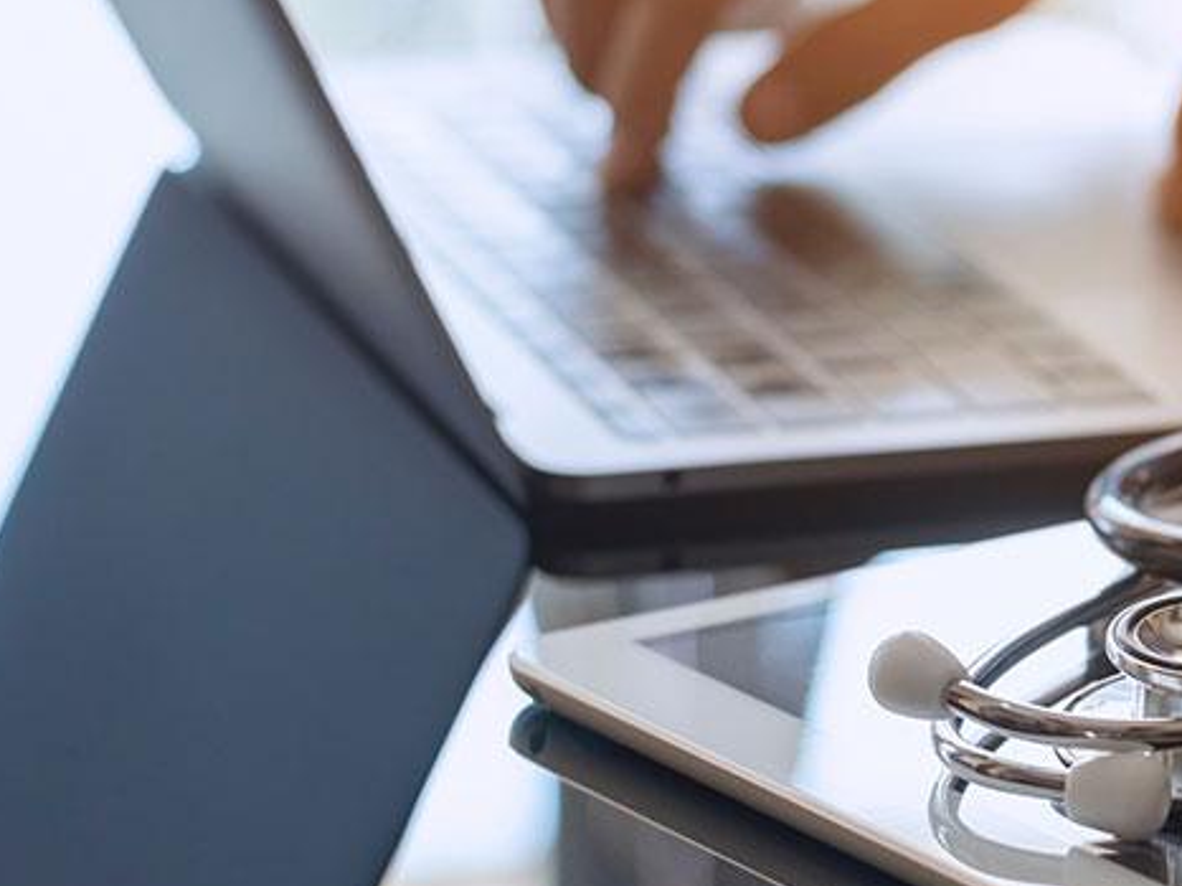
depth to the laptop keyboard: 94.5 centimetres
